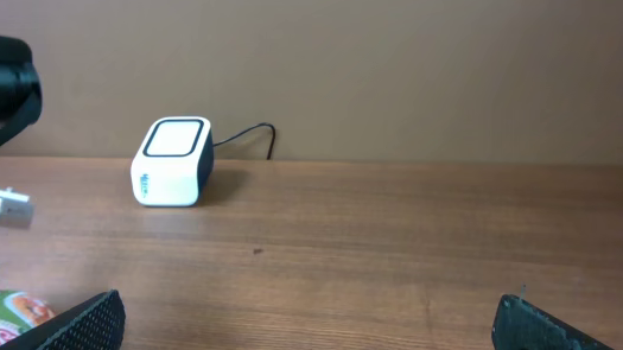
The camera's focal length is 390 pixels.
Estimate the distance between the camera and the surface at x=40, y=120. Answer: The surface at x=40, y=120 sits about 26.1 inches away.
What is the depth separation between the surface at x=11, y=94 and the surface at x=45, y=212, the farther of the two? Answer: My estimate is 9.1 inches.
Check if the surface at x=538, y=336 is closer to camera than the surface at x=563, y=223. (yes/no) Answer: Yes
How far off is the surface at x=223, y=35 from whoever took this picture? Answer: 22.3 inches or so.
